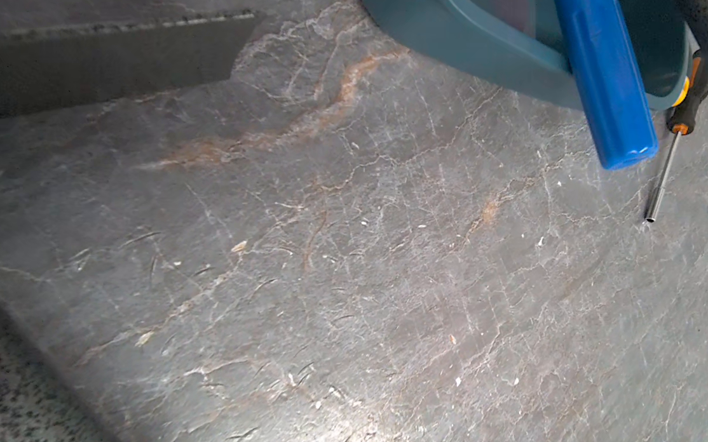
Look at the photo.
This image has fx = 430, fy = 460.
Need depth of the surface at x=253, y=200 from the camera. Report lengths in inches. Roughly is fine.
8 inches
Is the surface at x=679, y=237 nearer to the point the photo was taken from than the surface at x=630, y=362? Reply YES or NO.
NO
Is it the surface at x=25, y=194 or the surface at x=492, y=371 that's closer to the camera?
the surface at x=25, y=194
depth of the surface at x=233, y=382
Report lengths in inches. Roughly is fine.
8 inches
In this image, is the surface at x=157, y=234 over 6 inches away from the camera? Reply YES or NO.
YES
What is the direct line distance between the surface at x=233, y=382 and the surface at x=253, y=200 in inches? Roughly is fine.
3 inches
